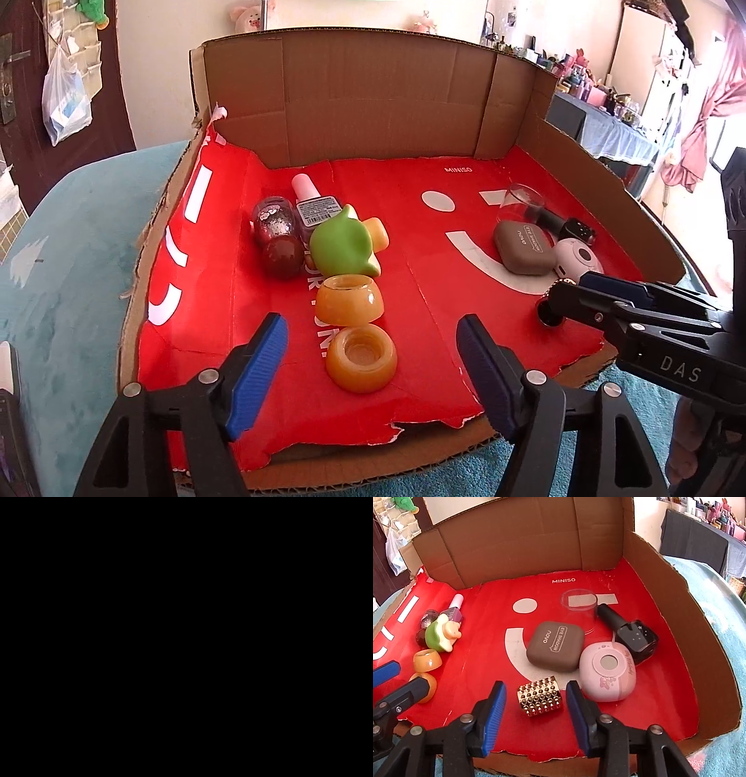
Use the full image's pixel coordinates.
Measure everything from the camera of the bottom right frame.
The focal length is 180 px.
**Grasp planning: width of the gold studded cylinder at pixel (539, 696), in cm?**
2.9 cm

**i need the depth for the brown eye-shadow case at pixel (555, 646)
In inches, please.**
6.0 in

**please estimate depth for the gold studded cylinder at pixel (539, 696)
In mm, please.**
114 mm

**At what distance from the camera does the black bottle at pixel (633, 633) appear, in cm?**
14.2 cm

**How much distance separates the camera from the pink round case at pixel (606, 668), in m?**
0.123 m

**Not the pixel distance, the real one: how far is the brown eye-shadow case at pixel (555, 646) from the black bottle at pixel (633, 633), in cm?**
7.2 cm

